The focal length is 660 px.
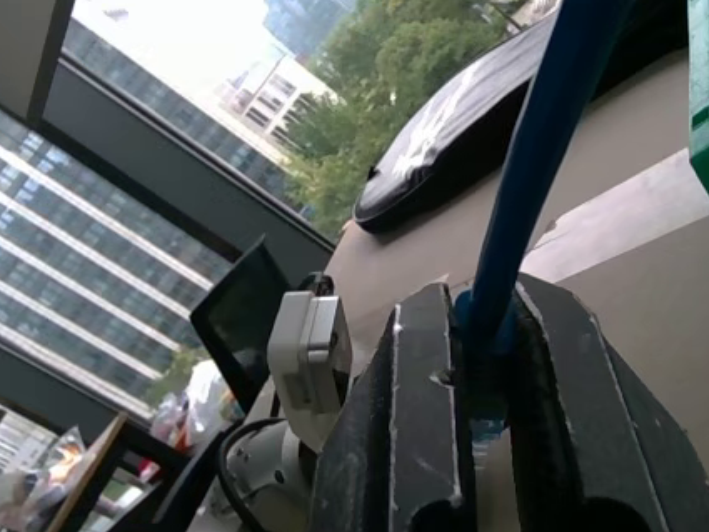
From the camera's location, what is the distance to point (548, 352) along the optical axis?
0.074 meters

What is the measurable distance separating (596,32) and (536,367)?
3.7 centimetres

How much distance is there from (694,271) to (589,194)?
11.6 centimetres

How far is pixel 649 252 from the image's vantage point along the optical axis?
294mm

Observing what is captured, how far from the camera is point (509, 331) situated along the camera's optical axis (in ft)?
0.275

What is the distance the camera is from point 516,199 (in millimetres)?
70

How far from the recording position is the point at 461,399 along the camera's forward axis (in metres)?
0.069

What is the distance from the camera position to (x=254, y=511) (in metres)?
0.321

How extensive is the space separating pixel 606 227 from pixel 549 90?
0.296 meters

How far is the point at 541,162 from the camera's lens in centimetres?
6.6

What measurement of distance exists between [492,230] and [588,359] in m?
0.018

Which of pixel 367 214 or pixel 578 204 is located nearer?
pixel 578 204

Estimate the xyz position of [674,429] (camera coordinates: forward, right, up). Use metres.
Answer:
(0.066, 0.033, -0.017)

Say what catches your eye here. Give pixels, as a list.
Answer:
- cable [579,45]

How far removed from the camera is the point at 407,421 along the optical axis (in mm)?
66

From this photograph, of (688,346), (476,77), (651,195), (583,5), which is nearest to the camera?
(583,5)

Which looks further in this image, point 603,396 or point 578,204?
point 578,204

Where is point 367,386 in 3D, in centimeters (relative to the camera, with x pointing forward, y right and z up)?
(7.5, 0.2, -1.3)
